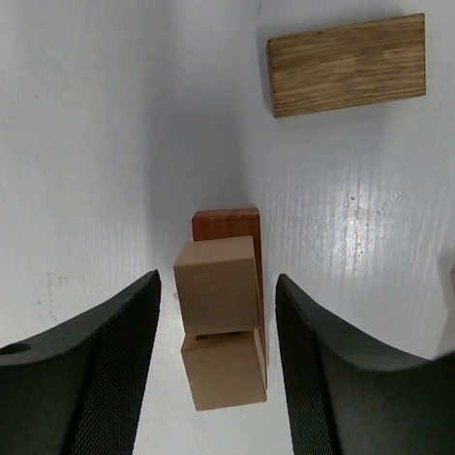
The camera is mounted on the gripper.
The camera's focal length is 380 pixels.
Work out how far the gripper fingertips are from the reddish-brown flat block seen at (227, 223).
I'd put it at 2.7 cm.
